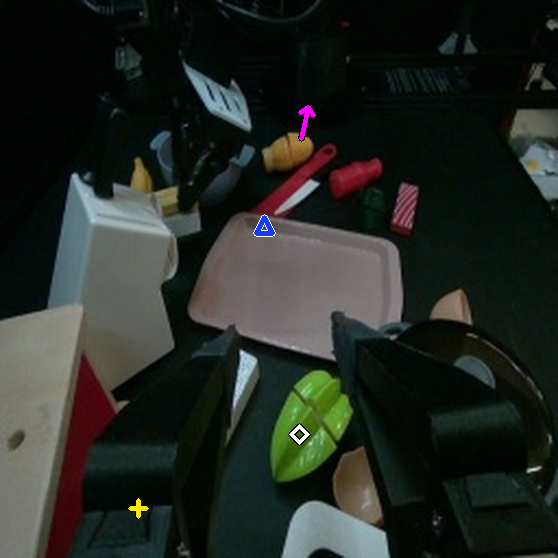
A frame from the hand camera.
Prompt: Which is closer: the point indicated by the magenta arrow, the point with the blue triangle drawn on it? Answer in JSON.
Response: {"value": "point with the blue triangle drawn on it"}

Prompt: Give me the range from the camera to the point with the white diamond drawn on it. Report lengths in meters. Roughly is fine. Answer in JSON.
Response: {"value_m": 0.28}

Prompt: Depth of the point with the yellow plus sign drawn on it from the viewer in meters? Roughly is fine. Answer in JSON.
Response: {"value_m": 0.07}

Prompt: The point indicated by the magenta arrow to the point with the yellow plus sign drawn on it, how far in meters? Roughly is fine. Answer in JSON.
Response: {"value_m": 0.70}

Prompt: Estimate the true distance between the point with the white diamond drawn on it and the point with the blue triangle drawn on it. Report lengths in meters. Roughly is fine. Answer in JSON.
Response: {"value_m": 0.27}

